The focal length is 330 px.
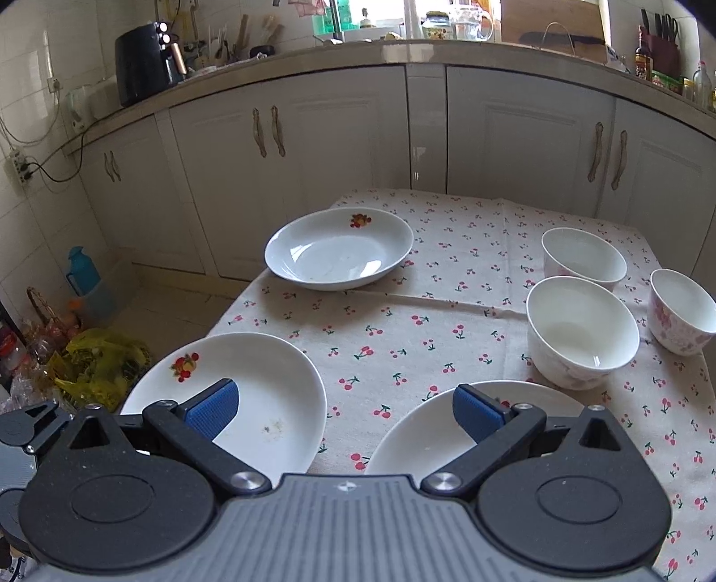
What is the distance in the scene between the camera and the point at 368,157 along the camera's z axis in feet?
2.460

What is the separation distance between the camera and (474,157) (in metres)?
0.655

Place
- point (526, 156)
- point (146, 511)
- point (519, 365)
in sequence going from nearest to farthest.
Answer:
point (146, 511) → point (519, 365) → point (526, 156)

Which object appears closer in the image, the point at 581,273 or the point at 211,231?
the point at 581,273

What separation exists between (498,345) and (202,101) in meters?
0.974

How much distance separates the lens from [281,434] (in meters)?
0.238

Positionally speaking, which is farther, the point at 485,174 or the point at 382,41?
the point at 485,174

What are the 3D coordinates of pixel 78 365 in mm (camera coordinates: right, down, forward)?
(-942, 207, 878)

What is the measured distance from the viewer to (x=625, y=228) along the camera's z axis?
41.6 cm

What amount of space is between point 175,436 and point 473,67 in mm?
752

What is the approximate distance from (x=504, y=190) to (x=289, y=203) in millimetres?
582

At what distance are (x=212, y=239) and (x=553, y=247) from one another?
1.103 metres

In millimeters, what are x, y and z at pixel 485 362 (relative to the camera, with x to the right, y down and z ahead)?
(120, 49, 272)

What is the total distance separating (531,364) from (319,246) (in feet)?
0.994

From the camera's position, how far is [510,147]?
60.6 cm

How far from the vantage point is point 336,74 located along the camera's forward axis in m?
0.628

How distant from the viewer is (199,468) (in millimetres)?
60

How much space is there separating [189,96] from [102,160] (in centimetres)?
69.9

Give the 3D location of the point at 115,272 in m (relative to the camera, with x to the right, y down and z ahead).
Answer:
(-1.114, -0.164, 1.316)

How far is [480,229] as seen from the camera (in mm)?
449

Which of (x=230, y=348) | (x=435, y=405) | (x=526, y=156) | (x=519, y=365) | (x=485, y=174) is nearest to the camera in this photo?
(x=435, y=405)

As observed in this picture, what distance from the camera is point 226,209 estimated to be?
101.7cm

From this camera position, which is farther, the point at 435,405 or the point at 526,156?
the point at 526,156
